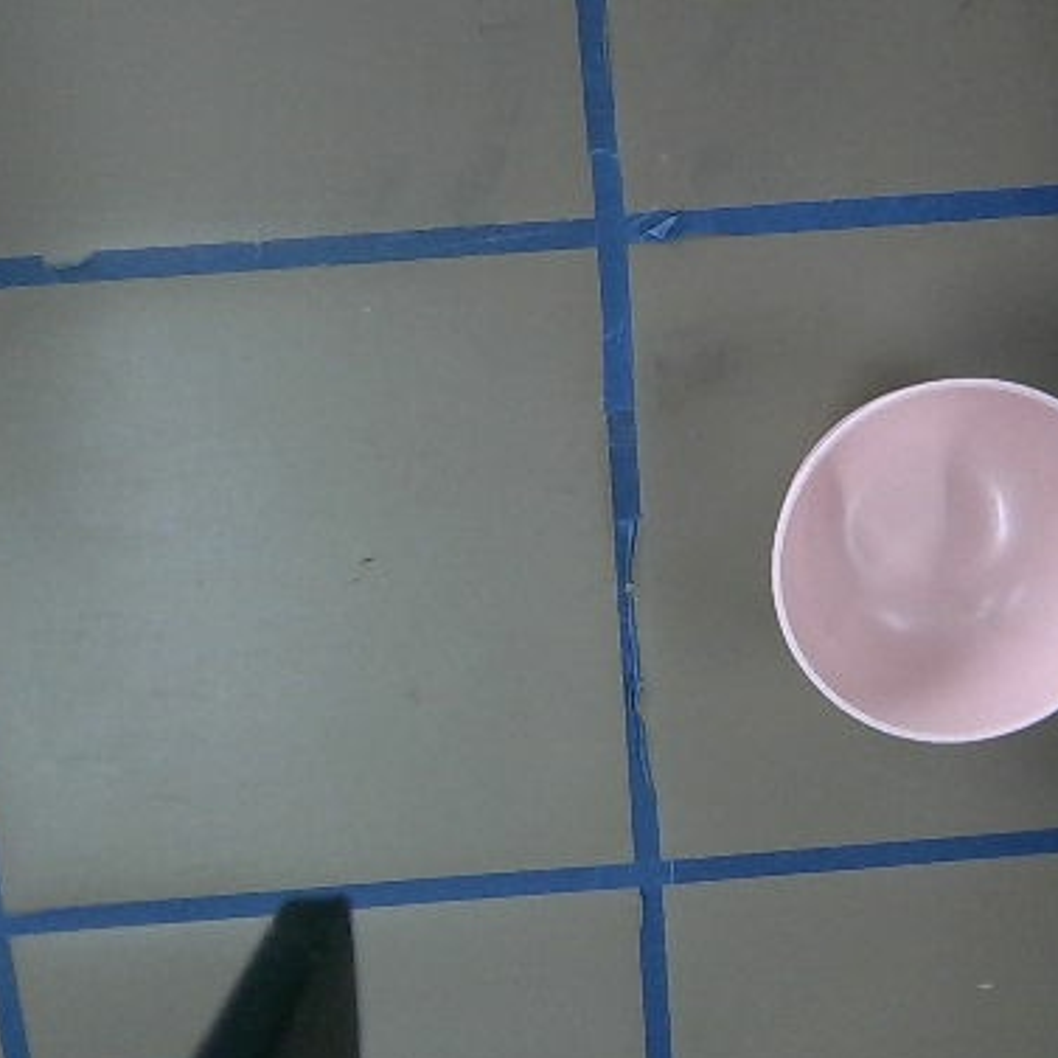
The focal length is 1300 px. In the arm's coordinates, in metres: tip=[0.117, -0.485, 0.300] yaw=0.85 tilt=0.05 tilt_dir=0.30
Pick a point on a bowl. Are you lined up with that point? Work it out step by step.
Bowl: at (961, 551)
Where the gripper would land: (648, 502)
Offset right in the picture: about 0.111 m
Offset up in the picture: about -0.020 m
Picture right, in the arm's axes = (cos(yaw), sin(yaw)) = (cos(0.85), sin(0.85)) = (0.660, 0.751)
Picture up, in the arm's axes = (-sin(yaw), cos(yaw)) = (-0.751, 0.660)
Move = offset right * picture right + offset up * picture up = 0.111 * (0.660, 0.751) + (-0.020) * (-0.751, 0.660) = (0.088, 0.070) m
Target = tip + move = (0.117, -0.485) + (0.088, 0.070) = (0.205, -0.415) m
Distance to move = sqrt(0.088^2 + 0.070^2) = 0.112 m
Lined up (within 0.02 m)? 0.112 >= 0.02, so no
